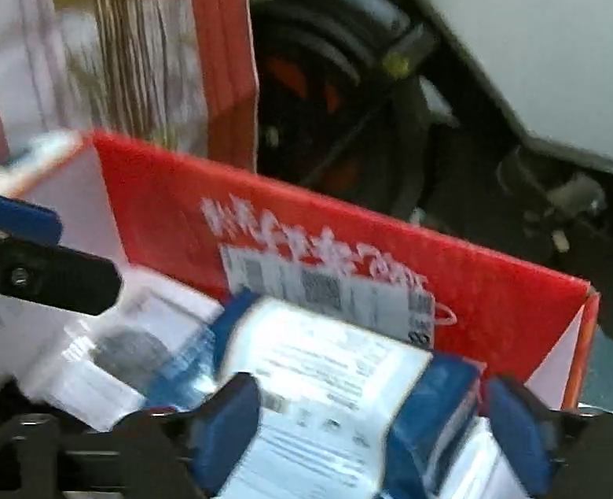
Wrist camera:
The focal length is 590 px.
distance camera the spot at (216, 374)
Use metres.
0.281 meters

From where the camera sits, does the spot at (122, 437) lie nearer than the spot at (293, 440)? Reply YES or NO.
YES

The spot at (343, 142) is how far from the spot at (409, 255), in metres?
0.644 meters

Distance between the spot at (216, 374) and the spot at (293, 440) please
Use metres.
0.051 meters

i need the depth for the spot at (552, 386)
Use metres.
0.228 meters

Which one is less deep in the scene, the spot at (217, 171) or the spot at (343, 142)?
The spot at (217, 171)

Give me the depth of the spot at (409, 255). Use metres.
0.274 meters

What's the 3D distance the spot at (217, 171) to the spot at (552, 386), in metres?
0.198 meters

